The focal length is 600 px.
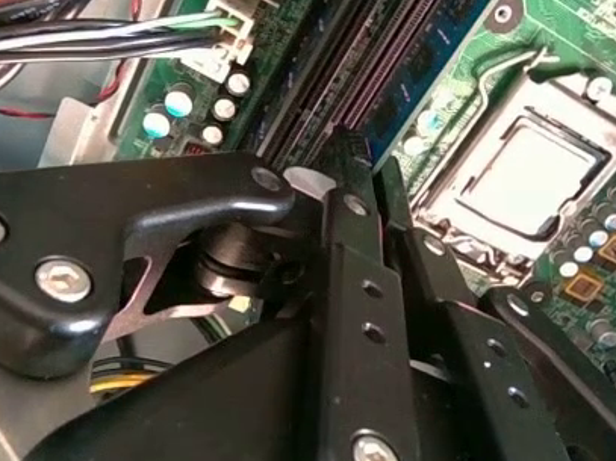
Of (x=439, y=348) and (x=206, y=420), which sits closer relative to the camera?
(x=206, y=420)

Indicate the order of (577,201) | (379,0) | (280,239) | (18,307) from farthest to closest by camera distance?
(577,201), (379,0), (280,239), (18,307)

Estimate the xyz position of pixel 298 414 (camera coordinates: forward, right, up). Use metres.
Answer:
(0.078, -0.001, -0.024)

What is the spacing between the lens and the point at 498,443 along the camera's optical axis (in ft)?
0.26

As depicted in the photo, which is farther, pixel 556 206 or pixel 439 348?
pixel 556 206

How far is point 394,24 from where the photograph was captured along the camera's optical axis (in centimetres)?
16.2

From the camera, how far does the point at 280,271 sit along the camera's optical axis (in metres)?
0.12

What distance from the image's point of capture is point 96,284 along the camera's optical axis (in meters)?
0.08

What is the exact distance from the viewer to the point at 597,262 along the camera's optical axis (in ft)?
0.69

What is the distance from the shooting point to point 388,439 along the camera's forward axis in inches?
2.80

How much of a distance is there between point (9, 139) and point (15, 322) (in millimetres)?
152

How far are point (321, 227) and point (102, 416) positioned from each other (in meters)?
0.06

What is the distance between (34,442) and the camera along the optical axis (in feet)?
0.22

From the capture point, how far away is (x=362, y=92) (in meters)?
0.17

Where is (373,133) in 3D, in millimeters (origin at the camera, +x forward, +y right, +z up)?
(171, 19, 28)

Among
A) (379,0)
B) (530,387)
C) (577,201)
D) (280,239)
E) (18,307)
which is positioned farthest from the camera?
(577,201)

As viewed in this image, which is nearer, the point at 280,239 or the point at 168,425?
the point at 168,425

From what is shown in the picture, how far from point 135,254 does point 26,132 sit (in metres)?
0.13

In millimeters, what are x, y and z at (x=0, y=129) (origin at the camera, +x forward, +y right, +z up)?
(197, -102, 34)

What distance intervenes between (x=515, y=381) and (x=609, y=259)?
0.458 feet

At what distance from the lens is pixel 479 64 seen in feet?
0.57

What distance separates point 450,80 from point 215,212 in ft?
0.33

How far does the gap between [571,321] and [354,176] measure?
0.13 metres
